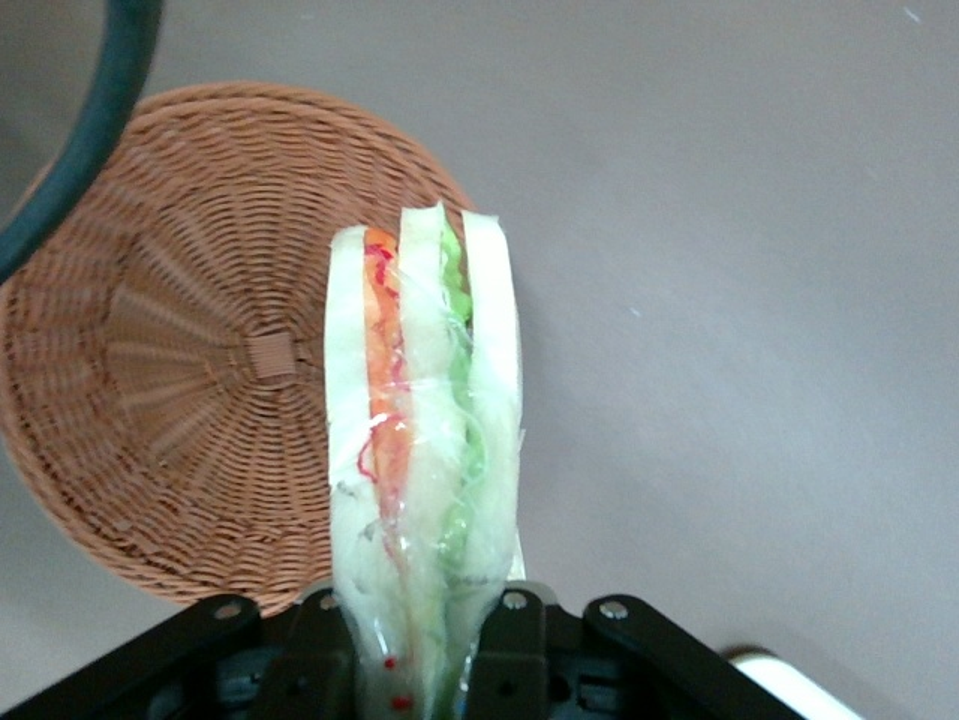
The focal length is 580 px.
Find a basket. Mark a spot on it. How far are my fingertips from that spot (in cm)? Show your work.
Where the fingertips would meet: at (440, 554), depth ≈ 16.3 cm
Basket: at (165, 416), depth ≈ 36.1 cm
Ahead = object depth - fingertip depth = 36.1 - 16.3 = 19.8 cm
Right of the fingertips ≈ -18.6 cm
Down from the fingertips ≈ -2.2 cm
Distance = √(ahead² + right² + down²) = √(19.8² + (-18.6)² + (-2.2)²) = 27.3 cm
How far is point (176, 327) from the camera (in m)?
0.355
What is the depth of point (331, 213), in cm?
34.5
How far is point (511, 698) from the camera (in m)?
0.083
